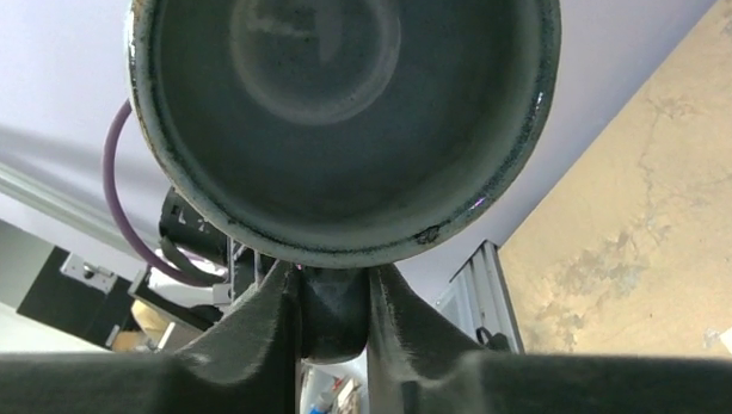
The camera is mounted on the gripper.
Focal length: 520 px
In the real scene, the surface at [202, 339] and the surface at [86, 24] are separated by 75.7 centimetres, point to point.
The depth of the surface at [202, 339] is 8.0 centimetres.
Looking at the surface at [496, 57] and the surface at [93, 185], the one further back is the surface at [93, 185].
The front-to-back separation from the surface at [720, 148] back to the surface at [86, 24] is 20.2 centimetres.
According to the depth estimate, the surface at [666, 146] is 55.4 centimetres from the camera.
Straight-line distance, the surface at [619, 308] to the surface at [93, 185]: 76.2 centimetres.
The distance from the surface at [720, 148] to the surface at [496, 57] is 47.9 centimetres.
